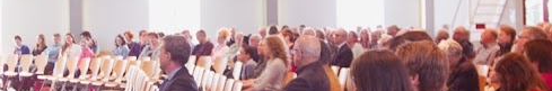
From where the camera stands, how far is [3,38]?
21934 millimetres

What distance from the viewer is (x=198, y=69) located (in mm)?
11324

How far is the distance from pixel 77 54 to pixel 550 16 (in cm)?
677

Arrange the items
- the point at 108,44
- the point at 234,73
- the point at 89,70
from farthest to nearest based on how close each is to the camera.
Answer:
1. the point at 108,44
2. the point at 89,70
3. the point at 234,73

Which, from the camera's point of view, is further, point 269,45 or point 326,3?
point 326,3

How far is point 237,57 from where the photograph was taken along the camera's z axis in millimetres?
13463

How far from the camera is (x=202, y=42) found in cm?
1592

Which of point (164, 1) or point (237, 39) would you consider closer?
point (237, 39)

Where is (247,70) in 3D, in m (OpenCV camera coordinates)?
(-0.27, 0.24, 11.75)

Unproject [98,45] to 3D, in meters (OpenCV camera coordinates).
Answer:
(-3.18, 0.00, 22.17)

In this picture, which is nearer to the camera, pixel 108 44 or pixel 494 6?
pixel 494 6

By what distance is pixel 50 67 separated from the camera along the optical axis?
18.1 meters

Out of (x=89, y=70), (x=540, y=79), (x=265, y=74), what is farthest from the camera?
(x=89, y=70)

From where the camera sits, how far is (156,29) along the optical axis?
22.6m

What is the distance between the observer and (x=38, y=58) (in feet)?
58.6

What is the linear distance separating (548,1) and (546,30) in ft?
17.2

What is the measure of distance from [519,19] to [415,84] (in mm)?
12570

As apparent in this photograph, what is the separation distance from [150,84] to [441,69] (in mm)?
5726

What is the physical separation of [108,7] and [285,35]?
9.38 meters

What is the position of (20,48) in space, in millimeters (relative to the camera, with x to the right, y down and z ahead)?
(-3998, 53, 19338)

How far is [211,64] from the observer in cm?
1397

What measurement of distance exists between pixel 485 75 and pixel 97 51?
13527 millimetres

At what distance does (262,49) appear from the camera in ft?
32.5
